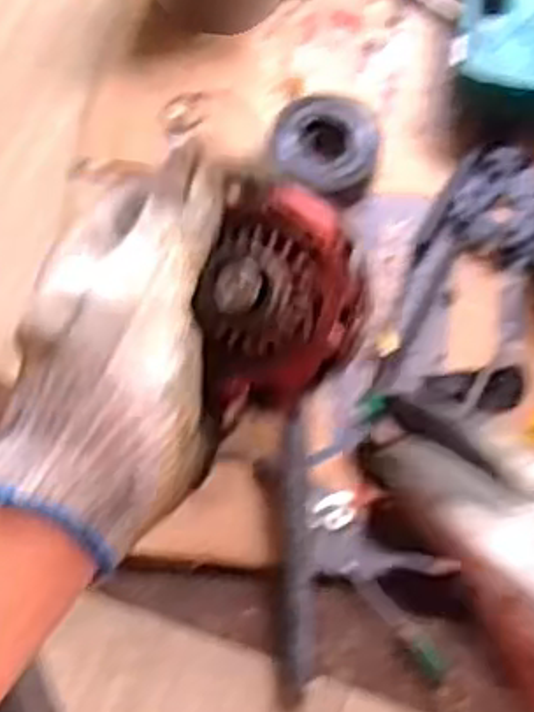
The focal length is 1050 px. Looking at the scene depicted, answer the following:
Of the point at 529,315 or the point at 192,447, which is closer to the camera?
the point at 192,447

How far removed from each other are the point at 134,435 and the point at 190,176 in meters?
0.091

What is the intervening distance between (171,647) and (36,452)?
563mm

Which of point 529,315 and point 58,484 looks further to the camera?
point 529,315

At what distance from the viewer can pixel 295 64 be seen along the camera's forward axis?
1.095 m

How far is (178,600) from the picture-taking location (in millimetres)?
889

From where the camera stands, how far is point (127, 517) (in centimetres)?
36.0

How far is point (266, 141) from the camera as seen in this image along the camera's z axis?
101.7 cm

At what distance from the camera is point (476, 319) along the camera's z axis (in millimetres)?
956

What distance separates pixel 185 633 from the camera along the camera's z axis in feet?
2.861

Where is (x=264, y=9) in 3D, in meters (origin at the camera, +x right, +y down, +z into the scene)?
(0.001, -0.359, 1.131)

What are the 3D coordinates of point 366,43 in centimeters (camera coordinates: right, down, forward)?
(10.4, -32.0, 110.0)

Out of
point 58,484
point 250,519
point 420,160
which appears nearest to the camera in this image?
point 58,484

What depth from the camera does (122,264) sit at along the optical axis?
0.359 metres

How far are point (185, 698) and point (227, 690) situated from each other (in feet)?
0.113

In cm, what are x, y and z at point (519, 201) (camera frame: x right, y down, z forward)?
(24.2, -14.9, 100.2)

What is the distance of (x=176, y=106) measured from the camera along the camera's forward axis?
1079 millimetres

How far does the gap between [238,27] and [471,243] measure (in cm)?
34.1

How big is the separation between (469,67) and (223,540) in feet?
1.617

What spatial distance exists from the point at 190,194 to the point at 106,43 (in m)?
0.827

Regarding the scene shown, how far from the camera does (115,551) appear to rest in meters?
0.366

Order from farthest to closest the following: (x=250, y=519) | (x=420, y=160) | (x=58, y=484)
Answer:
(x=420, y=160)
(x=250, y=519)
(x=58, y=484)

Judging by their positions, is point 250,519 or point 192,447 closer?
point 192,447
